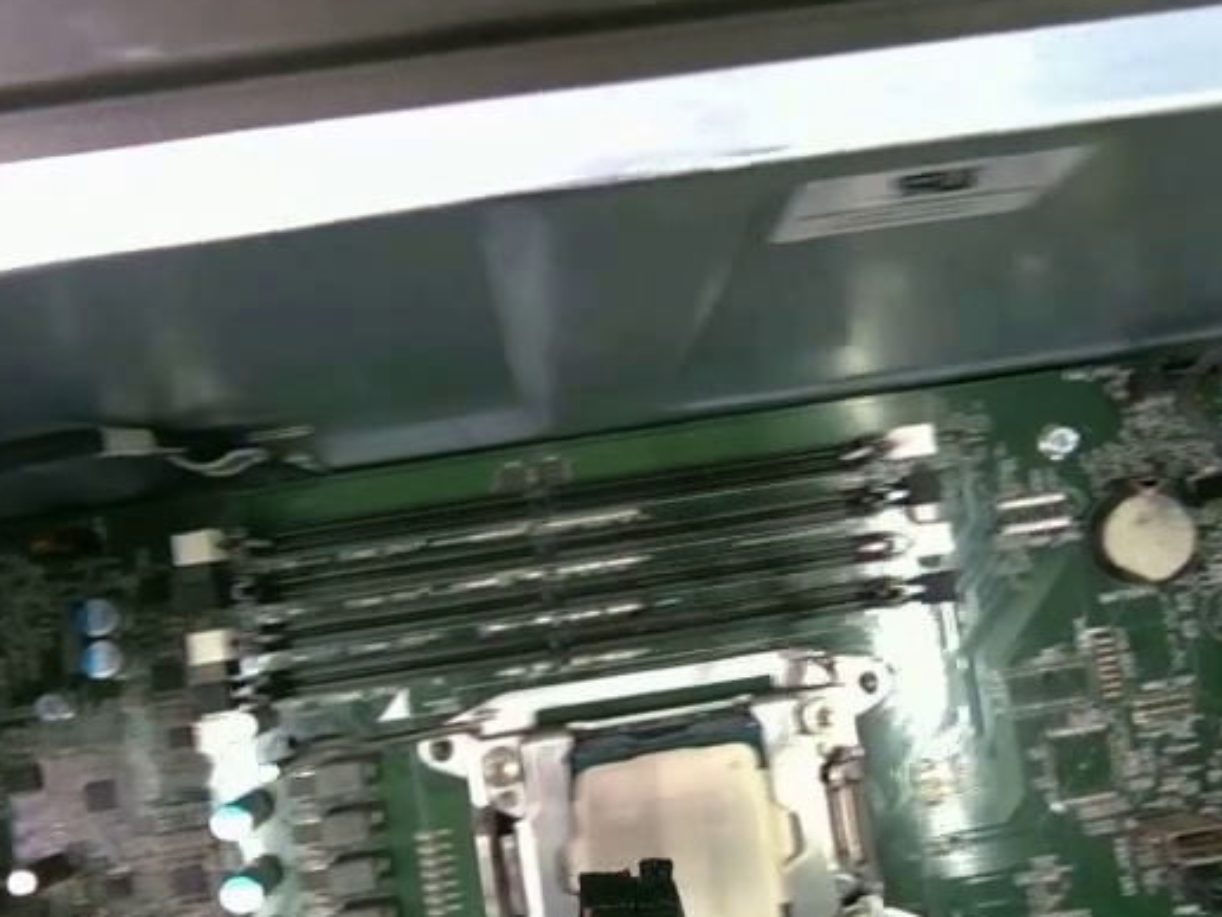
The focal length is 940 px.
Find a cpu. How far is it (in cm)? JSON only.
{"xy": [680, 825], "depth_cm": 19.6}
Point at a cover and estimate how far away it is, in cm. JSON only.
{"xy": [849, 804], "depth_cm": 20.0}
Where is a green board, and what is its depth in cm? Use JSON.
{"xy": [1055, 676], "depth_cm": 20.9}
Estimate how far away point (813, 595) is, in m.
0.206
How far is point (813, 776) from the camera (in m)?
0.200
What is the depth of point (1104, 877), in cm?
20.6
